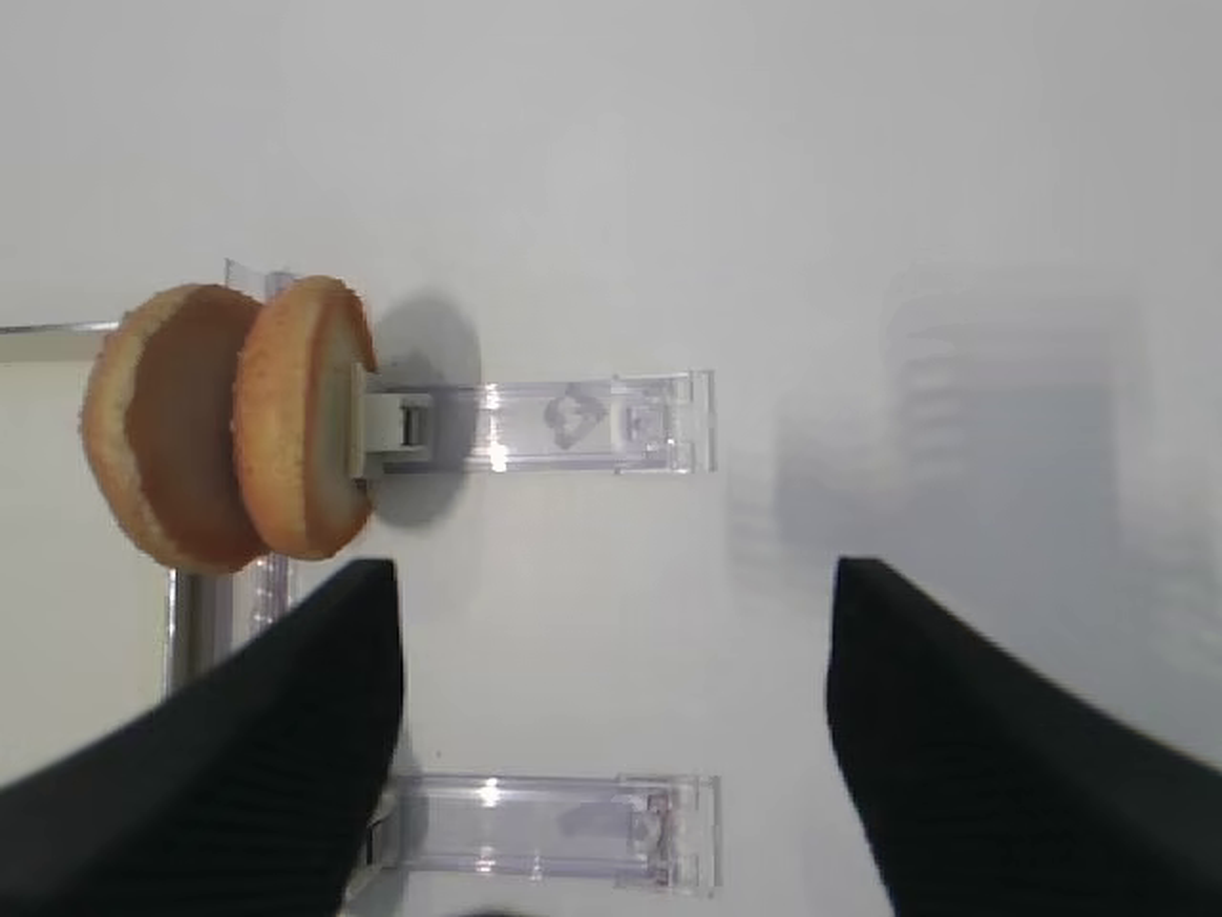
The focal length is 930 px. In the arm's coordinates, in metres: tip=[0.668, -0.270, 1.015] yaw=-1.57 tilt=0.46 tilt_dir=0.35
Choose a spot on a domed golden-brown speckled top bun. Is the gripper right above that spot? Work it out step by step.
Domed golden-brown speckled top bun: at (159, 396)
Going straight down, the gripper lands at: (710, 529)
Gap right in the image ≈ -0.155 m
Gap up in the image ≈ 0.041 m
Image right, in the arm's axes = (cos(yaw), sin(yaw)) = (cos(-1.57), sin(-1.57)) = (0.001, -1.000)
Image up, in the arm's axes = (-sin(yaw), cos(yaw)) = (1.000, 0.001)
Move = gap right × image right + gap up × image up = -0.155 × (0.001, -1.000) + 0.041 × (1.000, 0.001) = (0.041, 0.155) m
Target = tip + move = (0.668, -0.270) + (0.041, 0.155) = (0.709, -0.115) m
Distance to move = √(0.041² + 0.155²) = 0.160 m
Lined up (within 0.02 m)? 0.160 ≥ 0.02, so no
